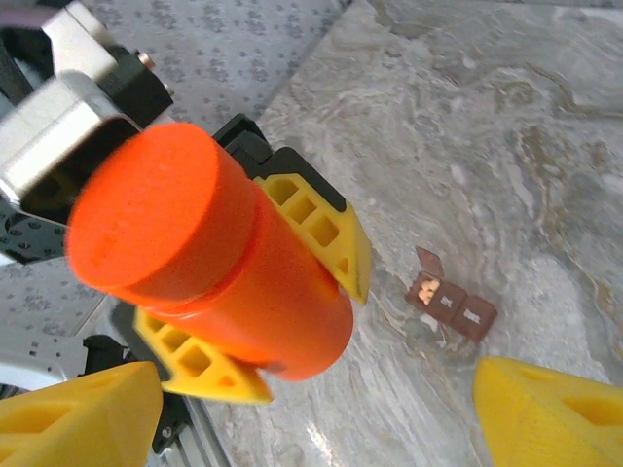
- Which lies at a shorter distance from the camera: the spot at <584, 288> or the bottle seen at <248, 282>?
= bottle seen at <248, 282>
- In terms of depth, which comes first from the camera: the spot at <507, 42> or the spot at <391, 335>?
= spot at <391, 335>
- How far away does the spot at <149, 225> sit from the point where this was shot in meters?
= 0.091
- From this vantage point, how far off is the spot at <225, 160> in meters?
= 0.098
